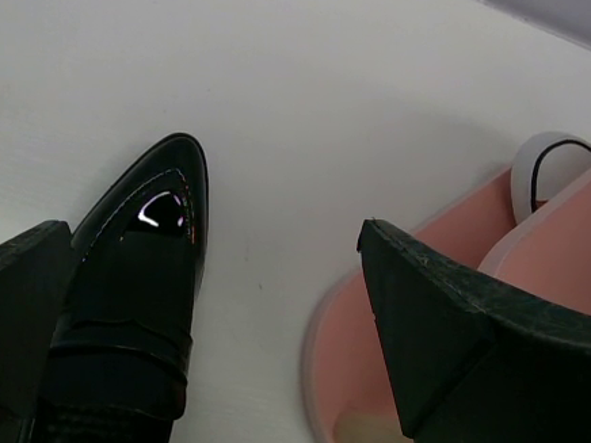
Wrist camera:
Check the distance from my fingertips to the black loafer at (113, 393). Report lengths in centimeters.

around 16.0 cm

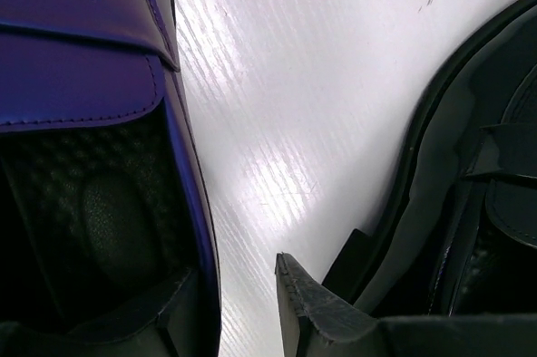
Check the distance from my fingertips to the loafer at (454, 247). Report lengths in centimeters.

around 10.1 cm

